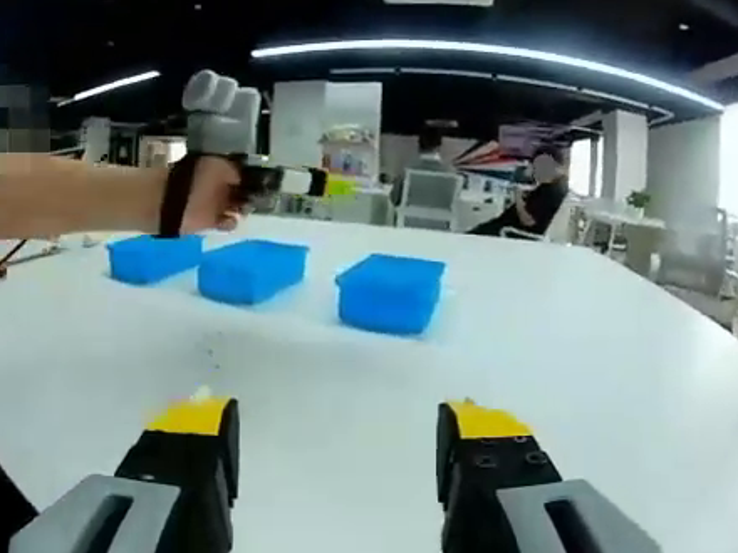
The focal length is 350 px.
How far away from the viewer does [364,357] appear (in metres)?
0.361

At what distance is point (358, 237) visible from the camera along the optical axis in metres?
0.979

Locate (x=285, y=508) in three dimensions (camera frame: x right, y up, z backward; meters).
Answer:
(-0.044, -0.139, -0.172)

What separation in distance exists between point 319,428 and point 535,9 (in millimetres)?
3446

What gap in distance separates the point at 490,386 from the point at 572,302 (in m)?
0.337

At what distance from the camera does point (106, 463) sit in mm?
163

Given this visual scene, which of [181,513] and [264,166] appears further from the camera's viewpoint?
[264,166]

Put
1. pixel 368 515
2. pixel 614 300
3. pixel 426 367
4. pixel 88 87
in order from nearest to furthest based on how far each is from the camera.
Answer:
pixel 368 515 → pixel 426 367 → pixel 614 300 → pixel 88 87

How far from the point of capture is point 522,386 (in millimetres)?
312

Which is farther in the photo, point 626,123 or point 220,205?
point 626,123

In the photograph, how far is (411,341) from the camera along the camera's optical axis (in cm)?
40.3

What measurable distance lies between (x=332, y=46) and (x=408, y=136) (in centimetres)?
167.0

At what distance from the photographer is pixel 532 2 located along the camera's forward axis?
2.090 meters

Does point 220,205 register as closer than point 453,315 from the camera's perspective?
Yes

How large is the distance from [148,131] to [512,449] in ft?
16.240

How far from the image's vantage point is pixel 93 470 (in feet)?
0.499

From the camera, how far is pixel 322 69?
13.555ft

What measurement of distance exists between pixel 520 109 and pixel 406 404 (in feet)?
17.666

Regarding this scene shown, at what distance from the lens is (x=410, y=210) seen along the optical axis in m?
2.801

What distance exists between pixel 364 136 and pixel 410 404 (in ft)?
13.475

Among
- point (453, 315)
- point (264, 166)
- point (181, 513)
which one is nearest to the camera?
point (181, 513)

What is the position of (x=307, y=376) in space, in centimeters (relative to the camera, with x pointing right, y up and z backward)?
(-5.5, -9.4, -31.6)

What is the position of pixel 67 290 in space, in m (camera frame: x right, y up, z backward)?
(-0.465, -0.038, -0.404)
